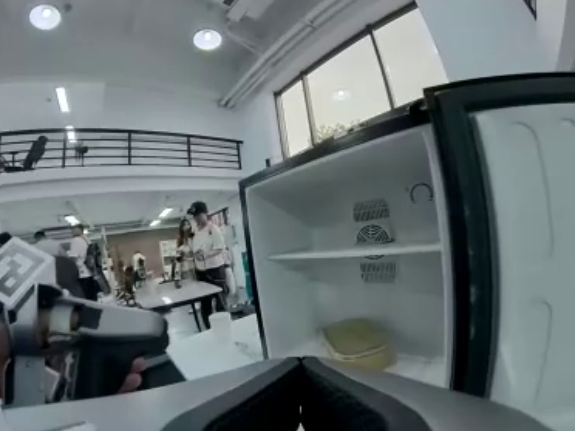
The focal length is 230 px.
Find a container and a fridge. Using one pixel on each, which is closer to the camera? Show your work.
Container: pixel (359, 343), depth ~ 44.0 cm
Fridge: pixel (368, 218), depth ~ 52.1 cm
Compare the depths: 44.0 < 52.1
Closer: container
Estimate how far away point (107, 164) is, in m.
3.554
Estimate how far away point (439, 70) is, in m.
2.325
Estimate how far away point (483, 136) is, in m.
0.173
